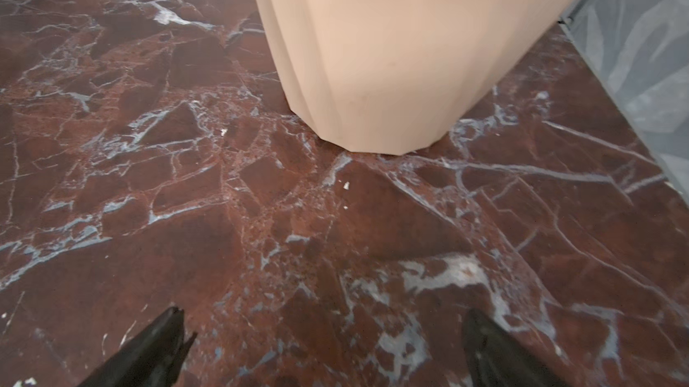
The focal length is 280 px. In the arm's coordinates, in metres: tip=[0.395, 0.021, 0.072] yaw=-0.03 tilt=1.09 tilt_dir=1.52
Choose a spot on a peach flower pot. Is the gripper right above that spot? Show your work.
Peach flower pot: pixel (384, 39)
Where the gripper would land: (317, 341)
Offset right in the picture ≈ 0.025 m
Offset up in the picture ≈ 0.095 m
Picture right, in the arm's axes = (cos(yaw), sin(yaw)) = (cos(-0.03), sin(-0.03)) = (1.000, -0.030)
Picture up, in the arm's axes = (-sin(yaw), cos(yaw)) = (0.030, 1.000)
Move = offset right × picture right + offset up × picture up = 0.025 × (1.000, -0.030) + 0.095 × (0.030, 1.000) = (0.028, 0.094) m
New position = tip + move = (0.395, 0.021) + (0.028, 0.094) = (0.423, 0.115) m
Length of the move = √(0.028² + 0.094²) = 0.098 m
Lined up (within 0.02 m)? 0.098 ≥ 0.02, so no
